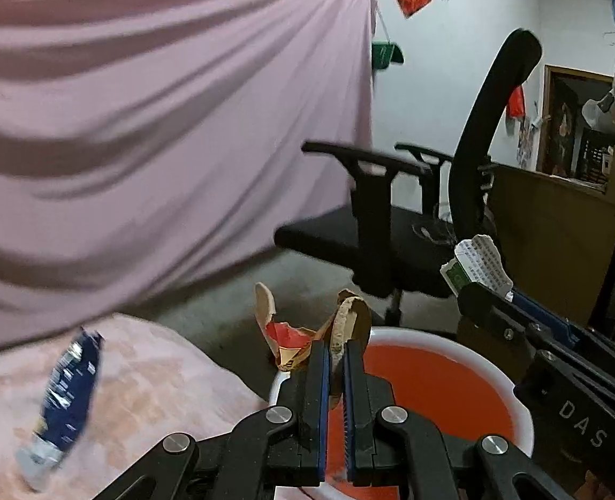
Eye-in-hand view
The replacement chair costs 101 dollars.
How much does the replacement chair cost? The replacement chair costs 101 dollars.
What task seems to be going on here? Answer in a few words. Putting trash into a bin
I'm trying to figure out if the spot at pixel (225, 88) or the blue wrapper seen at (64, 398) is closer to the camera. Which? The blue wrapper seen at (64, 398)
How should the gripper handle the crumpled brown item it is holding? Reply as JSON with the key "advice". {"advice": "Keep a light but steady grip and open the jaws only once it is over the round container."}
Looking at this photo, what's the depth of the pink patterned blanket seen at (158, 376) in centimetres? 25 centimetres
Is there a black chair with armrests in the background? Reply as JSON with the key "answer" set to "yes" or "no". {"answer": "yes"}
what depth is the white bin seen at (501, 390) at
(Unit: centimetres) 30 centimetres
